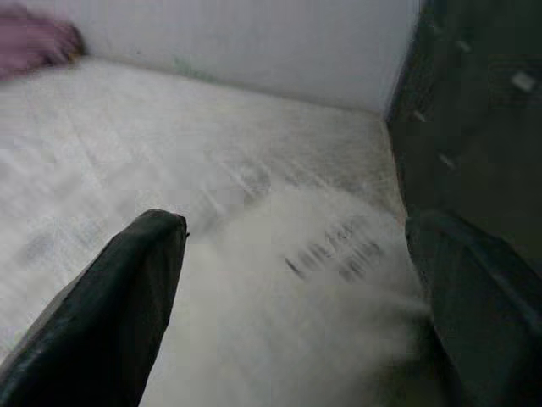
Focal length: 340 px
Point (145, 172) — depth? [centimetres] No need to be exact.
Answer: 78 centimetres
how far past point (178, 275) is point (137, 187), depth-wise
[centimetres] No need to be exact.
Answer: 63 centimetres
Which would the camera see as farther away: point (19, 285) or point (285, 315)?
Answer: point (19, 285)
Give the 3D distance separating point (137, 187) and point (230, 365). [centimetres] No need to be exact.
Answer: 53 centimetres
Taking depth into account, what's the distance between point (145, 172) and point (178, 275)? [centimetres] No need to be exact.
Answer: 73 centimetres
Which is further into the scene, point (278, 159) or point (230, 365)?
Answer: point (278, 159)
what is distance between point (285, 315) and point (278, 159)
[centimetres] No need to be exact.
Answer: 60 centimetres
